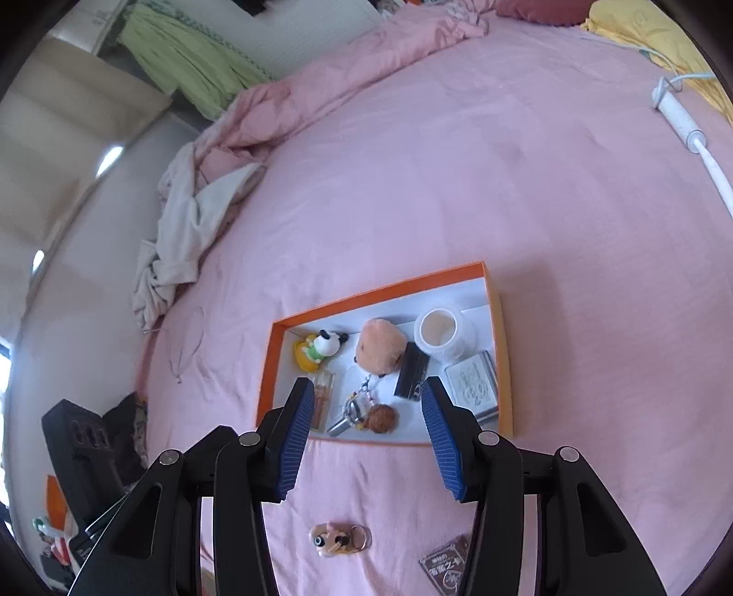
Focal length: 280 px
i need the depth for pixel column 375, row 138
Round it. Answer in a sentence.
Its depth is about 0.48 m.
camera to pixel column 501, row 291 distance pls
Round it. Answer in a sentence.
That's 0.24 m.
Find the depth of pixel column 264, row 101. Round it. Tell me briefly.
About 0.80 m from the camera.
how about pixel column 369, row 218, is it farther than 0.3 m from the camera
Yes
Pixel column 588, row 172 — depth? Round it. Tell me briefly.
Approximately 0.21 m.
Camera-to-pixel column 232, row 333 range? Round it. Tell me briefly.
Maybe 0.50 m.
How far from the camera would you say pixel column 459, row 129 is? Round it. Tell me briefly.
Depth: 0.35 m.
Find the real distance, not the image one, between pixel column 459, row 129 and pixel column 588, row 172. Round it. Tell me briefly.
roughly 0.21 m
